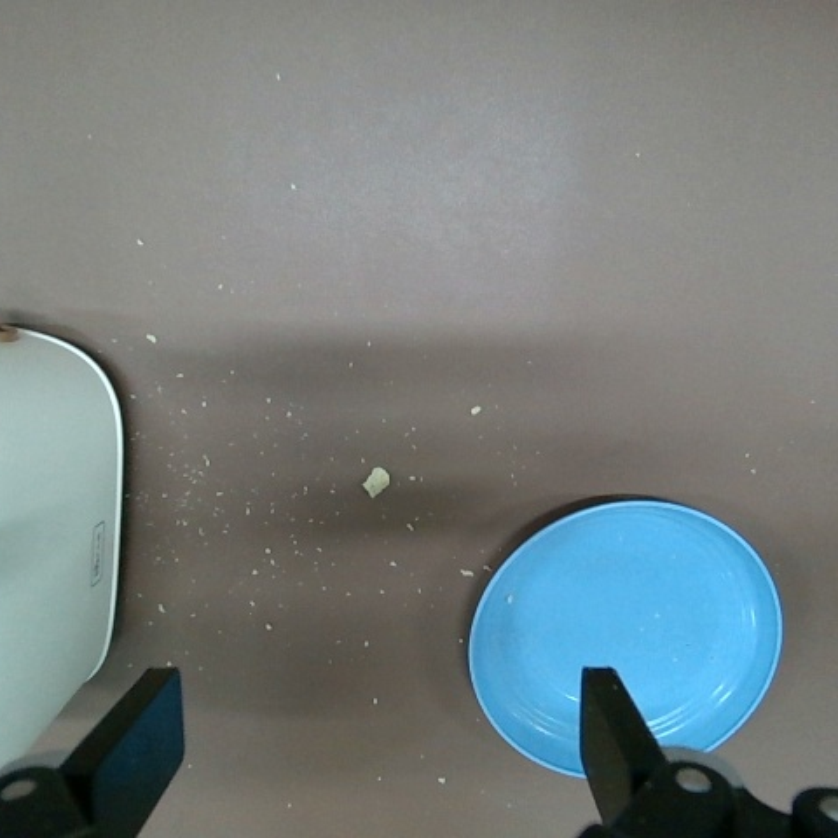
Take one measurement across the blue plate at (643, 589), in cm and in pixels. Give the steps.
Actual size ≈ 19.7 cm
Edges: (470, 664), (778, 601)
Apparent size = sqrt((778 - 470)^2 + (664 - 601)^2) = 314 px
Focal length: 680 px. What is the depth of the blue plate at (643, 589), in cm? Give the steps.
Distance from the camera = focal length * actual size / apparent size = 680 * 19.7 / 314 = 42.7 cm
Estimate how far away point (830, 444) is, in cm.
41.9
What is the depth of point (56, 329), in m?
0.393
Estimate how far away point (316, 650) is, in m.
0.447
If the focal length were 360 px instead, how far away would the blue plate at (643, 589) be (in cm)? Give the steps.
Distance from the camera = focal length * actual size / apparent size = 360 * 19.7 / 314 = 22.6 cm
